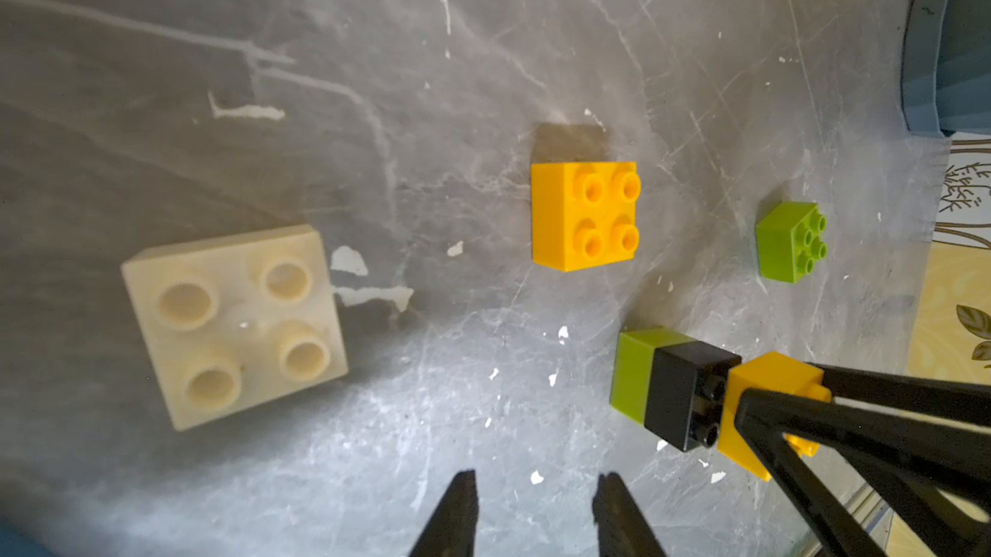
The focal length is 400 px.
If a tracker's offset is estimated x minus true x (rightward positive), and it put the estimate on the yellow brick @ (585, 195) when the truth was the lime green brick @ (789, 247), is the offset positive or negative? negative
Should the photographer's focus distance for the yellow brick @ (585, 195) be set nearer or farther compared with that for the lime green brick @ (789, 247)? nearer
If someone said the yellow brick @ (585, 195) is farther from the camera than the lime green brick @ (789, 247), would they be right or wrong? wrong
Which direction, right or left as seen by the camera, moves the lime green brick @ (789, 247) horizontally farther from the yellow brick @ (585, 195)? right
